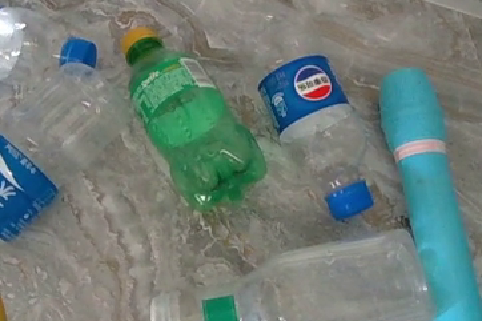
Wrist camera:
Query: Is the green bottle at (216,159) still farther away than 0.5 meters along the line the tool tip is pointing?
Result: no
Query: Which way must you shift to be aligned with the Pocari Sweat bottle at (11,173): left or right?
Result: left
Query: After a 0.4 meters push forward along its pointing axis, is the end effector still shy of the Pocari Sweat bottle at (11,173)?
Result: no
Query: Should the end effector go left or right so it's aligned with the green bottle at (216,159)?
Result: left
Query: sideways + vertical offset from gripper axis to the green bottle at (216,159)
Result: 0.026 meters left / 0.098 meters down
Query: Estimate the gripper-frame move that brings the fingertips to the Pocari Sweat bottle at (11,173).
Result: 0.153 meters left / 0.103 meters down / 0.204 meters forward
